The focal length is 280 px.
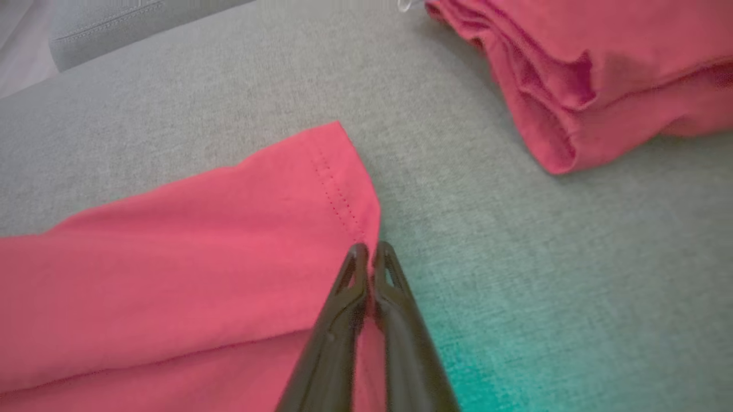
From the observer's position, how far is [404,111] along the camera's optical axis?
0.14 metres

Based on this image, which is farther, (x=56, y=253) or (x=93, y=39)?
(x=93, y=39)

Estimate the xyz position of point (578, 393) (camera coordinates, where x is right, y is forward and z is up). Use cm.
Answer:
(6.9, 9.0, -5.4)

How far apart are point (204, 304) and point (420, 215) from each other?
89mm

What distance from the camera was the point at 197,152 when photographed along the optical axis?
143 mm

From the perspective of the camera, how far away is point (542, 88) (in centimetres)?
11.1

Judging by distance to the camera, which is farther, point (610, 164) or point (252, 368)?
point (610, 164)

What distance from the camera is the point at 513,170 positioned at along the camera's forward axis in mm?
122

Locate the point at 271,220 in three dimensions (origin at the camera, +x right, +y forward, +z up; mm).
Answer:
(-39, 114, 3)

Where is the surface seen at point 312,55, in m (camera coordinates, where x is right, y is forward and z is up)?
(-0.033, 0.170, 0.105)

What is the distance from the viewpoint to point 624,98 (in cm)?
10.4

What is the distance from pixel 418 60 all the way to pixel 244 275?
0.474ft

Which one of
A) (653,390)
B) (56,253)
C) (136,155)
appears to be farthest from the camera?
(136,155)

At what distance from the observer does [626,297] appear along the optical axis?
0.10 meters

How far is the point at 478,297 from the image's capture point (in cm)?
10.3

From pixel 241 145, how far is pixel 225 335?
3.64 inches

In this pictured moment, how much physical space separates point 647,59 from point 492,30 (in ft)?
0.19

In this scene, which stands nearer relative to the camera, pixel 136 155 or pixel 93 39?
pixel 136 155

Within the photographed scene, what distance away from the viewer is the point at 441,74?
0.15 m

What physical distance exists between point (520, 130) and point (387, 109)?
6.3 centimetres

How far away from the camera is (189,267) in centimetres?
10.8

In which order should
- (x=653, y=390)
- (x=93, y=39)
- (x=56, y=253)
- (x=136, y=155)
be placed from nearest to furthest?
(x=653, y=390) → (x=56, y=253) → (x=136, y=155) → (x=93, y=39)

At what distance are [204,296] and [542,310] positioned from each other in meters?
0.12
